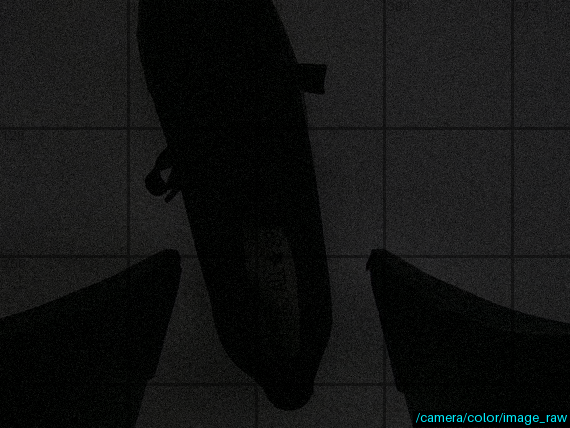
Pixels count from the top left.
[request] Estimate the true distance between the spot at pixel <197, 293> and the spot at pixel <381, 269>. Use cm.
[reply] ~11.9 cm
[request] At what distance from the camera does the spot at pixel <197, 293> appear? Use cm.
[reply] ~20.8 cm
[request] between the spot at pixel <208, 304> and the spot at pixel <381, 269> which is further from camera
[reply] the spot at pixel <208, 304>
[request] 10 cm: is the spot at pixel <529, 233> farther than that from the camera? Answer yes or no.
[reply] yes
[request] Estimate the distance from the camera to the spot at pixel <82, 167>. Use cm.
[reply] ~21.4 cm
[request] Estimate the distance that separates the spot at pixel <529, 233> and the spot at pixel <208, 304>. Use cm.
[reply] ~21.1 cm
